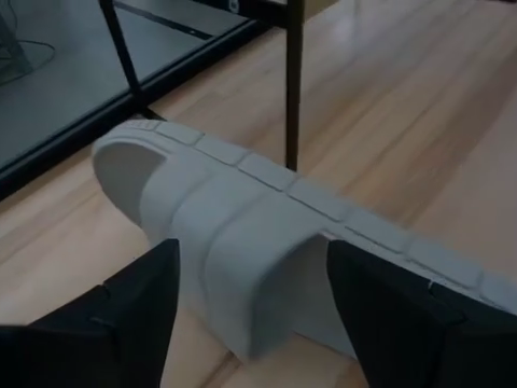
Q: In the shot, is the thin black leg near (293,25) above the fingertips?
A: Yes.
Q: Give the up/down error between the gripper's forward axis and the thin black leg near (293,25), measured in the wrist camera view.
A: A correction of 75mm up.
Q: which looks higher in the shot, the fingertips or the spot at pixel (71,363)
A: In the shot, the fingertips appear higher than the spot at pixel (71,363).
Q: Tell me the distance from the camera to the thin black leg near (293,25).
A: 159mm, roughly.
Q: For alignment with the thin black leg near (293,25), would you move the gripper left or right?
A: I'm going with right.
